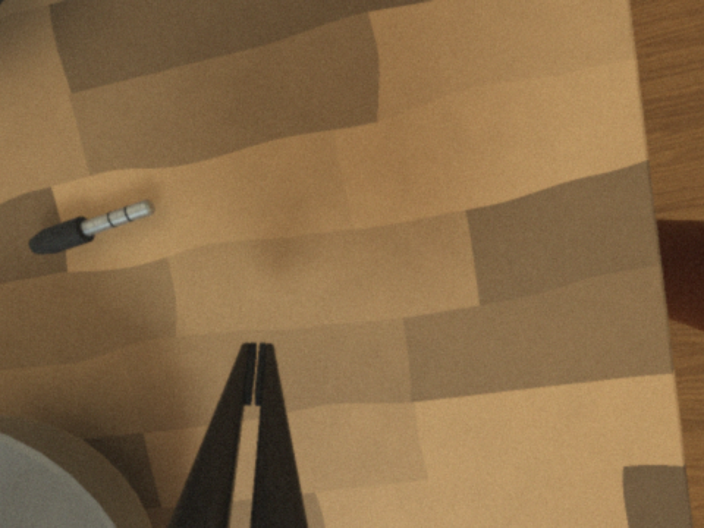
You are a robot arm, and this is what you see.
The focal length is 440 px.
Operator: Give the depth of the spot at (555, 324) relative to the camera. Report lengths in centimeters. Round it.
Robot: 16
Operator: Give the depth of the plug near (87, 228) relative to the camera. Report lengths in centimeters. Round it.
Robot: 16
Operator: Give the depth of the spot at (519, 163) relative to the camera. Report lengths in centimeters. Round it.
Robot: 16
